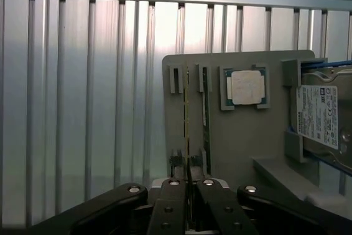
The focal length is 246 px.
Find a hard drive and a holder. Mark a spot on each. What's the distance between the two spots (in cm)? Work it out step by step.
Hard drive: at (333, 122), depth ≈ 23.5 cm
Holder: at (238, 140), depth ≈ 32.5 cm
Difference in the image plane ≈ 7.9 cm
Depth difference = 32.5 - 23.5 = 9.0 cm
Straight-line distance = √(difference in the image plane² + depth difference²) = √(7.9² + 9.0²) = 12.0 cm
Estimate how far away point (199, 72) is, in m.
0.302
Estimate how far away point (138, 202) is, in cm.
9.7
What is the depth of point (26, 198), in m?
0.330
